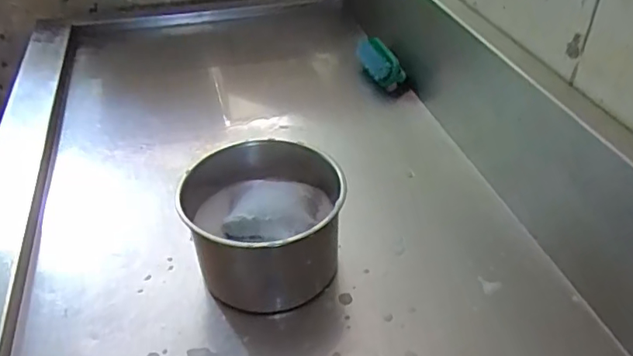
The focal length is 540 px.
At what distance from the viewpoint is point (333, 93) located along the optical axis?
49.94 inches

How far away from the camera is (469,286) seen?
23.84 inches

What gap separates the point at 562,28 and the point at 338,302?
0.413 metres

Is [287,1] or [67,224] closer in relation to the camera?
[67,224]

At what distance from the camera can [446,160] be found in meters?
0.765

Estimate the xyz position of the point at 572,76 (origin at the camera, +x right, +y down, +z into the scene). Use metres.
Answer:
(0.293, -0.116, 0.615)

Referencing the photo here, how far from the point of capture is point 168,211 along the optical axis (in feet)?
2.346

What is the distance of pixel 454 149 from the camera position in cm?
76.9

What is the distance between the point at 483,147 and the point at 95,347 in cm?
54.3

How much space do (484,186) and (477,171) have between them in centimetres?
2.8

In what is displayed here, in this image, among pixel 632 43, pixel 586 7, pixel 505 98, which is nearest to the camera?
pixel 632 43

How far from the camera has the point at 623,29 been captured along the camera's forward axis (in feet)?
1.767

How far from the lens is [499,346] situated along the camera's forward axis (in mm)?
548

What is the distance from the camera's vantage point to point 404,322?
1.856 ft

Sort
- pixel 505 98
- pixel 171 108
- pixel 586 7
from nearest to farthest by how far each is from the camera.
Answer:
pixel 586 7 → pixel 505 98 → pixel 171 108

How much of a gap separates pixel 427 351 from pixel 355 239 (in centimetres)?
16.9

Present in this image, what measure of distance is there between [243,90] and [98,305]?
81.4 centimetres

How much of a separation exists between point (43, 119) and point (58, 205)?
0.163m

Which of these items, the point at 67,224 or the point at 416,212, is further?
the point at 67,224

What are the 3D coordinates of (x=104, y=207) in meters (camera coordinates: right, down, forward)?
(-0.321, 0.045, 0.820)

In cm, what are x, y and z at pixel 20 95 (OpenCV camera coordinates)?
(-50.5, -14.2, 92.1)

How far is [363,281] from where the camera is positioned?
609 mm

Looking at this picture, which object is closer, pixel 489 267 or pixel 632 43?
pixel 632 43
